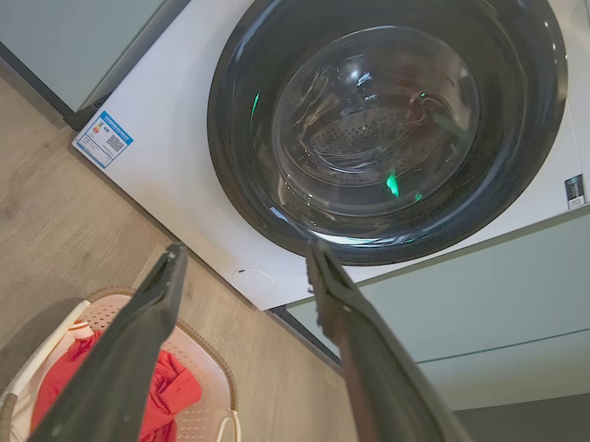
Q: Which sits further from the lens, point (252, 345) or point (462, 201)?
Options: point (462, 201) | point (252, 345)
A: point (252, 345)
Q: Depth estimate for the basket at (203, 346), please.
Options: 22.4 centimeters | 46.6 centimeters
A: 46.6 centimeters
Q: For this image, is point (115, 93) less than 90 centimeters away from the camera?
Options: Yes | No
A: Yes
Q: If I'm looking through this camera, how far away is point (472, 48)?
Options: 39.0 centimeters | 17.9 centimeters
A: 39.0 centimeters
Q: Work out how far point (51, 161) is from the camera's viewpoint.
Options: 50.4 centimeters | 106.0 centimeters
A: 50.4 centimeters
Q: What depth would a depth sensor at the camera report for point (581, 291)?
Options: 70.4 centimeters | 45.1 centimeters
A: 70.4 centimeters
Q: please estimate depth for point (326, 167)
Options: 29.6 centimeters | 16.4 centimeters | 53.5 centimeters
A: 53.5 centimeters
